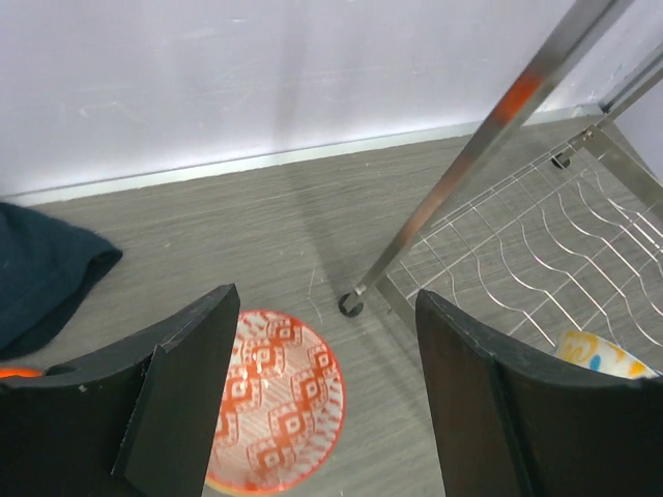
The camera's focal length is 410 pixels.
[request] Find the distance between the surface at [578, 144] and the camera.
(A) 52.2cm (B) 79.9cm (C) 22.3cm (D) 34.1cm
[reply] A
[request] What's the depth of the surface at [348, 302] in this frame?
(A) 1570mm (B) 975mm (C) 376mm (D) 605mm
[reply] C
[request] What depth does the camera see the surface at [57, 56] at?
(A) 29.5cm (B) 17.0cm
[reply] A
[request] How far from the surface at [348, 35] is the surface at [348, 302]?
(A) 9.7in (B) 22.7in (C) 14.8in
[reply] A
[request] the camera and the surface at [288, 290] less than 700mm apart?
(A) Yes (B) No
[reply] A
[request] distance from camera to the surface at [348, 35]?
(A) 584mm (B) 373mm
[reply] B
